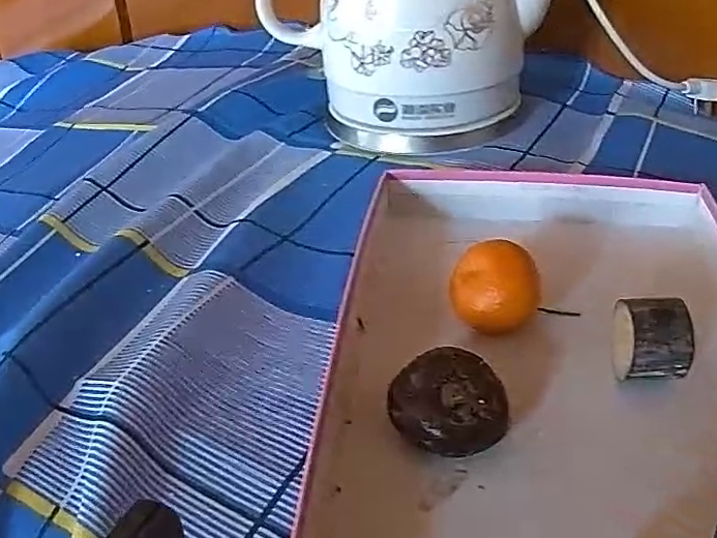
Moving your eyes upward from the bottom of the picture, which do you hit first: the white kettle or the dark fruit at (449, 401)? Return JSON. Answer: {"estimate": "the dark fruit"}
If objects were handed over in order from the top of the image to the bottom, which of the dark fruit at (449, 401) or the white kettle would be handed over last? Return JSON. Answer: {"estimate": "the dark fruit"}
